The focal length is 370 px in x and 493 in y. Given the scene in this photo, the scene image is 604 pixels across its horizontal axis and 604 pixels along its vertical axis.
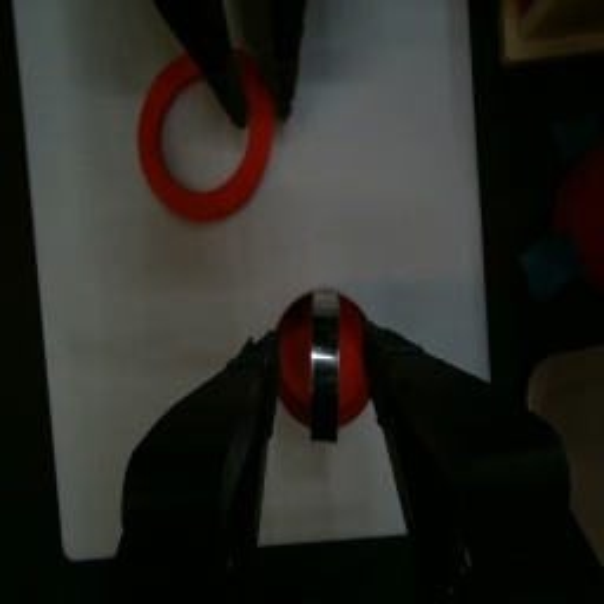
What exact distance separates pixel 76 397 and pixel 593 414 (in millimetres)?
252

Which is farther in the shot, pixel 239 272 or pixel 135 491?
pixel 239 272

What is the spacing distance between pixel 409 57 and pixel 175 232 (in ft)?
0.416

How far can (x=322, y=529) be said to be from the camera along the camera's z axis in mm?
182

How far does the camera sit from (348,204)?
174 millimetres

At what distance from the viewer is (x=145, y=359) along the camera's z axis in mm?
182

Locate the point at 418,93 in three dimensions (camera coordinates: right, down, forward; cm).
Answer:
(5.6, -7.3, 17.1)

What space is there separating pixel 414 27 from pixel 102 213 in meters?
0.164

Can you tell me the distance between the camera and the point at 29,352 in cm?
18.6

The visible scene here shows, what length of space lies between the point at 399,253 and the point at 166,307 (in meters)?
0.114

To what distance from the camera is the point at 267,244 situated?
0.177 meters

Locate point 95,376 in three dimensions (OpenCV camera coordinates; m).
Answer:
(-0.102, 0.028, 0.184)

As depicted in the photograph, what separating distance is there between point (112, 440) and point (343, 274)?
0.430ft

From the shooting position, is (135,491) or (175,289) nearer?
(135,491)

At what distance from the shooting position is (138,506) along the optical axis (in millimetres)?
70

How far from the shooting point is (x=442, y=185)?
0.564 feet

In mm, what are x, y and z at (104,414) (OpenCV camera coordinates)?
(-98, 42, 184)

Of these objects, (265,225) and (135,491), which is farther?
(265,225)

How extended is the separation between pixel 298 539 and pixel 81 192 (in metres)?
0.168

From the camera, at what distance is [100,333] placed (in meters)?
0.183

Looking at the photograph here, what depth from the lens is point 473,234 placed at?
0.565ft
